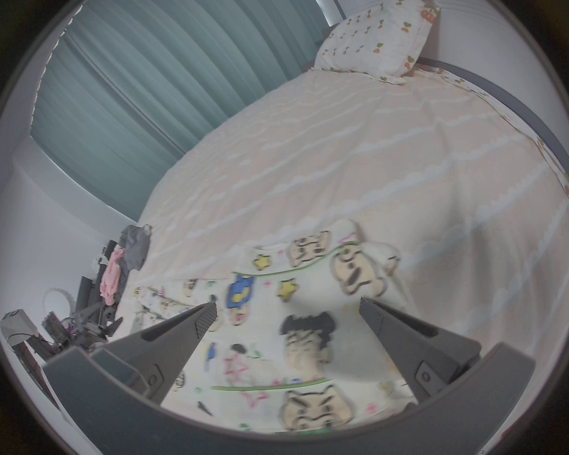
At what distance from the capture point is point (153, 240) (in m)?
0.476

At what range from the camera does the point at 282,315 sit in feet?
0.380

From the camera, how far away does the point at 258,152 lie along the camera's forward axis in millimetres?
338

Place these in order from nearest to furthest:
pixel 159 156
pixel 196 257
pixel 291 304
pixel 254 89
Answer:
pixel 291 304 < pixel 196 257 < pixel 254 89 < pixel 159 156

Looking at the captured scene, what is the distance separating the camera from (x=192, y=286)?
22.8cm

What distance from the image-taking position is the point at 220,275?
0.212 meters

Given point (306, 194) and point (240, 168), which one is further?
point (240, 168)

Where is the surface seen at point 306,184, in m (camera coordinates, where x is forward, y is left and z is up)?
(0.211, -0.032, 0.061)

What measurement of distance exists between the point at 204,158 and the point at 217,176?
1.119 feet

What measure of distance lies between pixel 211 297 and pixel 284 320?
5.34 inches

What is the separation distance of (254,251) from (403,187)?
19.3 centimetres

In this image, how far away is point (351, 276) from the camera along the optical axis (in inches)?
4.09

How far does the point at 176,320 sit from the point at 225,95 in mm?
1499

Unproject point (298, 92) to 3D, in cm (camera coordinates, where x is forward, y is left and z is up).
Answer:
(46.9, -5.5, 51.7)

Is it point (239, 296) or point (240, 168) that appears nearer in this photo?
point (239, 296)

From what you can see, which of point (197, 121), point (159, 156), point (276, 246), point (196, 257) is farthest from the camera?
point (159, 156)

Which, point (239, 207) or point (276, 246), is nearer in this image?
point (276, 246)

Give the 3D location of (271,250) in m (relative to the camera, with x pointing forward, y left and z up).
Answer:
(0.187, 0.016, -0.027)

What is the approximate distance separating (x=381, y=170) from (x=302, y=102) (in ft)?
1.248

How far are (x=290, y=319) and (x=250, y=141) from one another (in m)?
0.449

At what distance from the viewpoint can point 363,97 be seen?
26.6 cm

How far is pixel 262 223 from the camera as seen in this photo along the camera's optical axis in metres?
0.218

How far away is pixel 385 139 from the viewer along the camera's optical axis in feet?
0.587
